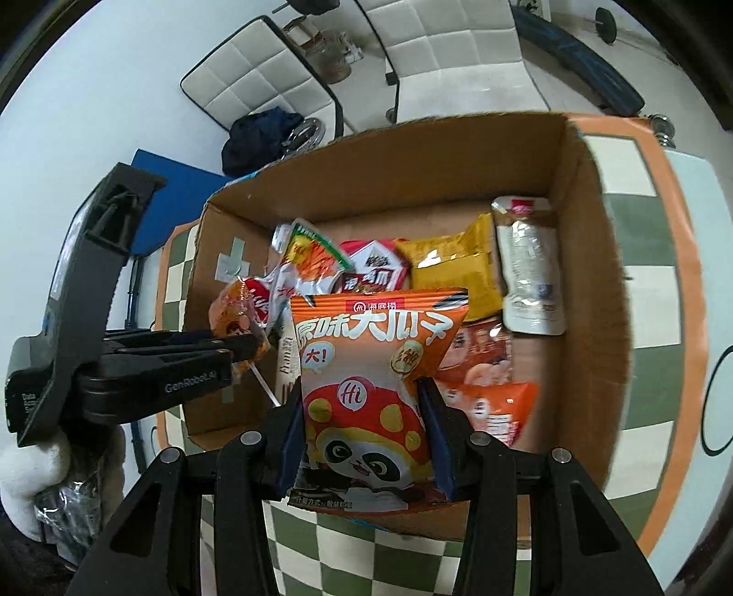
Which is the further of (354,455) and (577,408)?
(577,408)

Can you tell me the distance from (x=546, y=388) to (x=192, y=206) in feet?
2.770

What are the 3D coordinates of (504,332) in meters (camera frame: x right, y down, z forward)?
(0.107, 0.016, 0.197)

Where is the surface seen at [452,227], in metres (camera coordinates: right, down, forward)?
(0.079, -0.075, 0.235)

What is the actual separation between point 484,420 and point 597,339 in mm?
89

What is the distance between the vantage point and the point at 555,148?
0.452 feet

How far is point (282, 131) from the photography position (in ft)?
2.428

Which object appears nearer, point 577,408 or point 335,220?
point 577,408

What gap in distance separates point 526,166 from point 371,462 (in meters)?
0.216

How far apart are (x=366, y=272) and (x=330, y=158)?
10.8 centimetres

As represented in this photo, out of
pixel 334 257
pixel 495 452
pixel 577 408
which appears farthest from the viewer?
pixel 334 257

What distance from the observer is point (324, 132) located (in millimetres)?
721

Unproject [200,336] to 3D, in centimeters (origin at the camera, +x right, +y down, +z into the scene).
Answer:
(-12.4, 1.9, 19.0)

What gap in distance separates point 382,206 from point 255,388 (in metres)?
0.245

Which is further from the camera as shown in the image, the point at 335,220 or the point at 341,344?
the point at 335,220

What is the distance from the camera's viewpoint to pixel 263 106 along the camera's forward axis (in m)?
0.716

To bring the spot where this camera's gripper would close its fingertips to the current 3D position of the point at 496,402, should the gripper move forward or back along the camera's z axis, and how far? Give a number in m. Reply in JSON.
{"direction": "forward", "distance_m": 0.032}

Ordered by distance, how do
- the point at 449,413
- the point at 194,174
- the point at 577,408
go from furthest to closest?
the point at 194,174 → the point at 577,408 → the point at 449,413

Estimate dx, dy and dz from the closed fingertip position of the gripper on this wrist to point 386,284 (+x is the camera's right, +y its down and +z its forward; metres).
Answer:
(0.019, -0.061, 0.119)

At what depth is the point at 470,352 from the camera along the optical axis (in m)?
0.204

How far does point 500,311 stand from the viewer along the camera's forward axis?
0.197 meters

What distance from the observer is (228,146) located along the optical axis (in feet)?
2.471

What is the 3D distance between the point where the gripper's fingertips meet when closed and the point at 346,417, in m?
0.035

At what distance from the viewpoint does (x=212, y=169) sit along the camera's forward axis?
2.526 ft

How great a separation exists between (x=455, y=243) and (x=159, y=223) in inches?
28.53

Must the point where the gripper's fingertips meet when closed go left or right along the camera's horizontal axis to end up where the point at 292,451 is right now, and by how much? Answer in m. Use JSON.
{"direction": "left", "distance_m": 0.023}

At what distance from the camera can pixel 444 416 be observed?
8.7 centimetres
